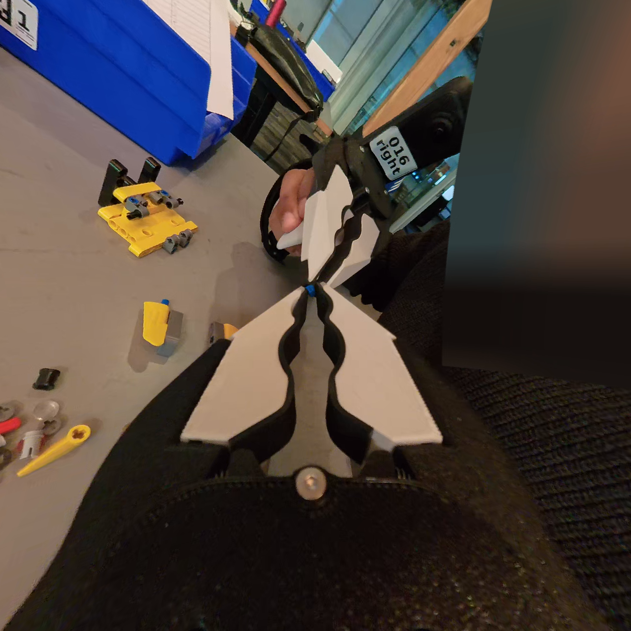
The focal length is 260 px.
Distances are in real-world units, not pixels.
Going straight from the spot at 393,49 to the spot at 400,51 covers 12.0 centimetres.
The depth at the spot at 400,51 is 448.3 centimetres.
Seen from the camera, the spot at 232,357 lies at a depth of 8.8 centimetres.
Depth-wise, the spot at 54,234 exceeds the spot at 64,400 by 3.8 centimetres.
